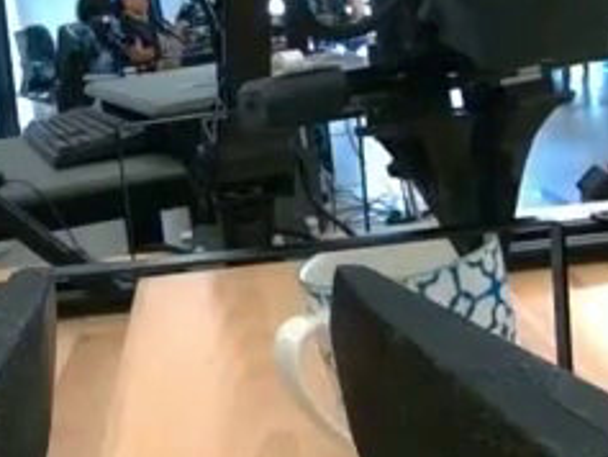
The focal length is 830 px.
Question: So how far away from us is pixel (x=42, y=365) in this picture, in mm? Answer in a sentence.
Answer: The depth of pixel (x=42, y=365) is 91 millimeters.

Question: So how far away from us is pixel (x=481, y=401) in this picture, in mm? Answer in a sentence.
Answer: The depth of pixel (x=481, y=401) is 76 millimeters.

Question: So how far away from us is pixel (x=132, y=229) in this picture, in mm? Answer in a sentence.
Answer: The depth of pixel (x=132, y=229) is 1028 millimeters.

